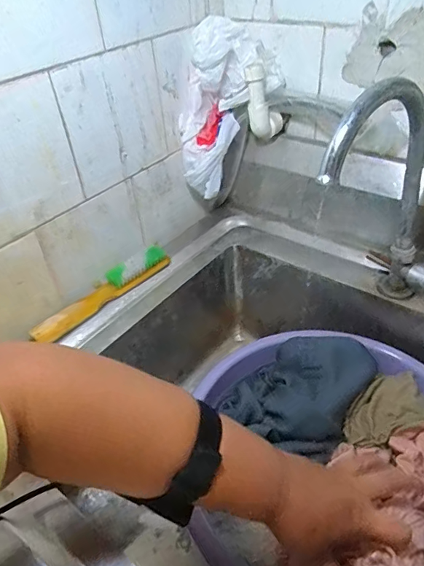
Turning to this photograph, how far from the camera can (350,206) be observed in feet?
1.990

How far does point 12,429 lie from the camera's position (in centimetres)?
27.8

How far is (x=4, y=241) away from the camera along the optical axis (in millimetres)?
474

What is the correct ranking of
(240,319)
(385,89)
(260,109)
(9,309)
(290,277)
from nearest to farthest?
1. (385,89)
2. (9,309)
3. (260,109)
4. (290,277)
5. (240,319)

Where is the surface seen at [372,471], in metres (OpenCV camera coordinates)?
(0.152, 0.179, 0.411)

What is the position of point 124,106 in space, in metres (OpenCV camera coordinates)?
(-0.108, -0.217, 0.534)

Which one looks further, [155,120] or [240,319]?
[240,319]

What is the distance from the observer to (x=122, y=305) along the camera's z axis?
564mm

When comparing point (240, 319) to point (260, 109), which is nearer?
point (260, 109)

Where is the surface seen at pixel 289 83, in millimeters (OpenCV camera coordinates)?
(108, -278, 605)

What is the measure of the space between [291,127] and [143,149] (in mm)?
221

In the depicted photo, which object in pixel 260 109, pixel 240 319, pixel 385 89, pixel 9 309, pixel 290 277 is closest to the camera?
pixel 385 89

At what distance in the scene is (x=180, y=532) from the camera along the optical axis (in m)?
0.530

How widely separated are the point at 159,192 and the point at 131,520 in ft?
1.449

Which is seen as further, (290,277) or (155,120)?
(290,277)

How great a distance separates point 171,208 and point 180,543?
1.491 ft

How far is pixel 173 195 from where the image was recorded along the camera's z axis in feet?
2.182

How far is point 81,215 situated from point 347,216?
364 mm

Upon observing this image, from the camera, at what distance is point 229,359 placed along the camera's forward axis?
0.568 meters

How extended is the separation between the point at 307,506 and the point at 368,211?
402 millimetres

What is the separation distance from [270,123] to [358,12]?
0.162m

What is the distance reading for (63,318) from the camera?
533 millimetres

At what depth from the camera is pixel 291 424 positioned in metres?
0.495
